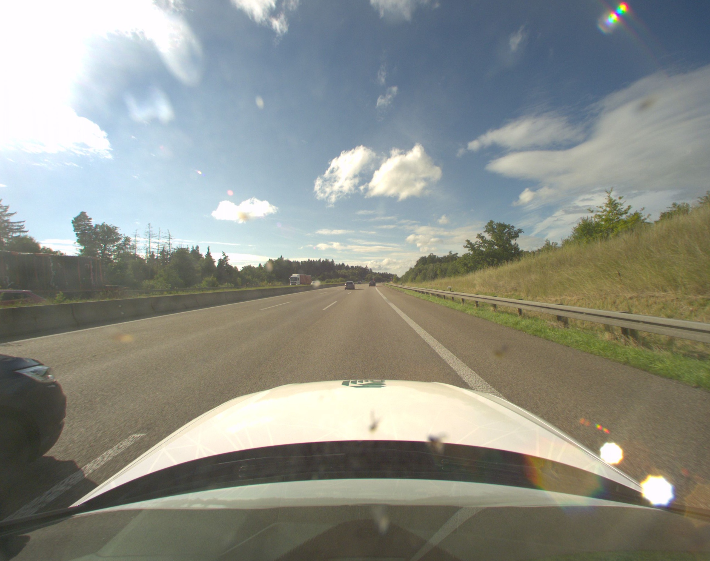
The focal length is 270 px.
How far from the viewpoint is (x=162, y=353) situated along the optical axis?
571 centimetres

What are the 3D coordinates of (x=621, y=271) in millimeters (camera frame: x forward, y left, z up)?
(9484, -9324, 249)

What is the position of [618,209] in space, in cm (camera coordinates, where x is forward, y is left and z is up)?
(1453, -1415, 375)

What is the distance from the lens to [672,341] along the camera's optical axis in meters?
6.02

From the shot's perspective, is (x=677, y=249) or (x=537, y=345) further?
(x=677, y=249)

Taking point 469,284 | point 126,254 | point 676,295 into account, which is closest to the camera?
point 676,295

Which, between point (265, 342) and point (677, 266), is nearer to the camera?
point (265, 342)

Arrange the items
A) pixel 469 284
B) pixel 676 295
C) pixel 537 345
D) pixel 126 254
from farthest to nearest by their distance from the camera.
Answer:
pixel 126 254 > pixel 469 284 > pixel 676 295 > pixel 537 345

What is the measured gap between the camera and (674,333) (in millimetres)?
4556

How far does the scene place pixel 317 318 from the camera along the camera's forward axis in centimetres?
1070

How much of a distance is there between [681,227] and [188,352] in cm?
1698

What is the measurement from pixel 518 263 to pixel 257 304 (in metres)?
19.0

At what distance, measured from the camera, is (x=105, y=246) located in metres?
73.1

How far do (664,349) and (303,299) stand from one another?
20356 mm

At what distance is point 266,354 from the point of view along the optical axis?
5.45 meters

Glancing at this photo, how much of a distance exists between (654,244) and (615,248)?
109 inches

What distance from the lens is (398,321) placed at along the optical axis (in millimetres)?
9744

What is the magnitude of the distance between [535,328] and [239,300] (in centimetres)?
2056

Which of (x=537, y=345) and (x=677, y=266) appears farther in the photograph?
(x=677, y=266)

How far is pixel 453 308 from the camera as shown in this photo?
13727mm

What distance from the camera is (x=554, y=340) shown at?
20.9 feet

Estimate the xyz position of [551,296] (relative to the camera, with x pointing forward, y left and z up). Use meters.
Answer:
(12.32, -8.88, -0.81)

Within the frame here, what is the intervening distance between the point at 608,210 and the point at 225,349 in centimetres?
1980
